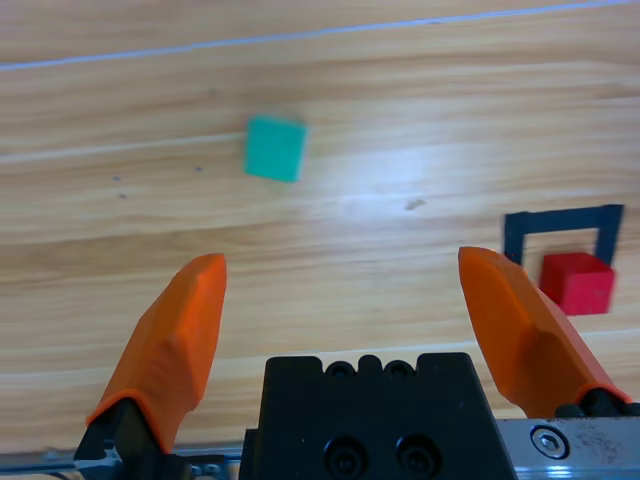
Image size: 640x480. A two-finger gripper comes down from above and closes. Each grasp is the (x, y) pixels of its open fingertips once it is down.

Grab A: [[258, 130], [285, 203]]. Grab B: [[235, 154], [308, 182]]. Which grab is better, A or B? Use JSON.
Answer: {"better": "B", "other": "finger_hits_object"}

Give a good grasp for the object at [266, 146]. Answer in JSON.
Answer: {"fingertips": [[238, 139], [317, 152]]}

